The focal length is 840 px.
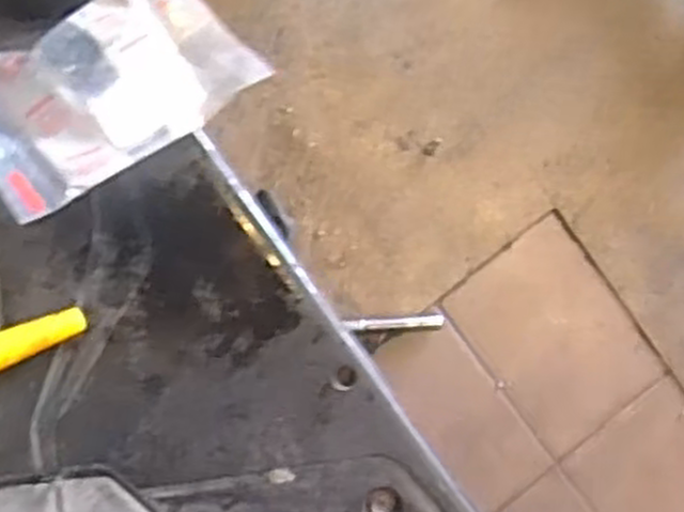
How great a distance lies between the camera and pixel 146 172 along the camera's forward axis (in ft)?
1.535

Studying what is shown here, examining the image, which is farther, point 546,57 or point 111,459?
point 546,57

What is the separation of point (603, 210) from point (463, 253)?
14.9 cm

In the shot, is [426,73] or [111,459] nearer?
[111,459]

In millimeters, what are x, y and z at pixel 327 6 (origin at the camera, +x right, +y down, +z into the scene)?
(-13, -221, 739)

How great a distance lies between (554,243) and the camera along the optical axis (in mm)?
784

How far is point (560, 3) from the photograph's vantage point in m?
0.767

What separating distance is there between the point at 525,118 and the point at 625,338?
24.0cm

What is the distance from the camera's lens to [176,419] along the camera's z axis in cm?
47.1

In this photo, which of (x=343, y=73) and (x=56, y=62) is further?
(x=343, y=73)

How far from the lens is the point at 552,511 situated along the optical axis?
2.686 feet

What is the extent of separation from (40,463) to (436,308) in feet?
1.306

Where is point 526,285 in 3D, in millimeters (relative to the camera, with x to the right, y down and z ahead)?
(175, 29, 788)

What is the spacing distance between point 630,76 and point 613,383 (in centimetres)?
30.1

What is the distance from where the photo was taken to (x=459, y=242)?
775 mm

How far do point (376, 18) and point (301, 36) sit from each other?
0.069 meters

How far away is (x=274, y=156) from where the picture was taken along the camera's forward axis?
29.38 inches

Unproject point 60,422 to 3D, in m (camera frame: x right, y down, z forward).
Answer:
(-0.147, 0.087, 0.470)

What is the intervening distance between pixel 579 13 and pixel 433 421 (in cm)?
41.1

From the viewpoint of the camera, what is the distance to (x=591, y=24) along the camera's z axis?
0.774 meters

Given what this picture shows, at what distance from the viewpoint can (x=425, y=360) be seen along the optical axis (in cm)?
78.0
